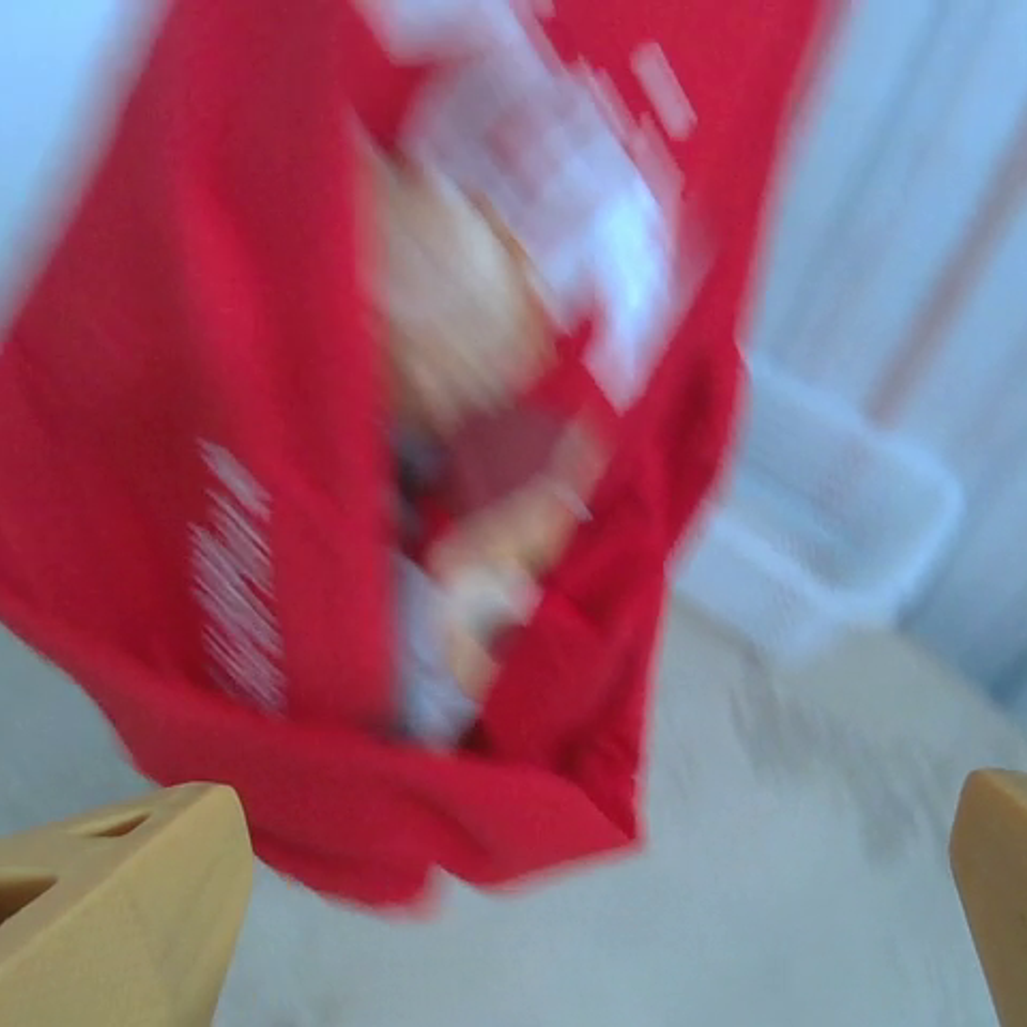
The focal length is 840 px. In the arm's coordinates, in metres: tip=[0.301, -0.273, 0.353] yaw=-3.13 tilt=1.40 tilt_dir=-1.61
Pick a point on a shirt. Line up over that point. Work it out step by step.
Shirt: at (298, 428)
Where the gripper would land: below the image
Offset right in the image ~ -0.060 m
Offset up in the image ~ 0.105 m
Image right, in the arm's axes = (cos(yaw), sin(yaw)) = (cos(-3.13), sin(-3.13)) = (-1.000, -0.012)
Image up, in the arm's axes = (-sin(yaw), cos(yaw)) = (0.012, -1.000)
Move = offset right * image right + offset up * image up = -0.060 * (-1.000, -0.012) + 0.105 * (0.012, -1.000) = (0.061, -0.104) m
Target = tip + move = (0.301, -0.273) + (0.061, -0.104) = (0.362, -0.377) m
Length of the move = sqrt(0.061**2 + (-0.104)**2) = 0.121 m
Lined up to begin with (within 0.02 m)? 0.121 >= 0.02, so no
